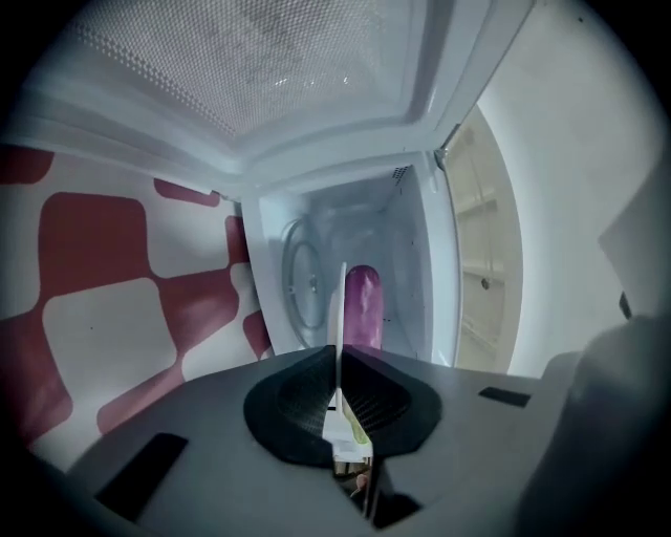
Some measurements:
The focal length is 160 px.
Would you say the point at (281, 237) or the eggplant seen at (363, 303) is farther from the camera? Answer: point at (281, 237)
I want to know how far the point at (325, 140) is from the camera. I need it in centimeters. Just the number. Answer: 10.4
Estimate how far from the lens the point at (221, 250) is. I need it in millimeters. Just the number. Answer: 153
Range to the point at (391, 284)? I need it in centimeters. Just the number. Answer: 39.4
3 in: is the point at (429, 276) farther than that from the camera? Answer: yes
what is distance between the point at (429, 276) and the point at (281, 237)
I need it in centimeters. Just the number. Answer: 18.8
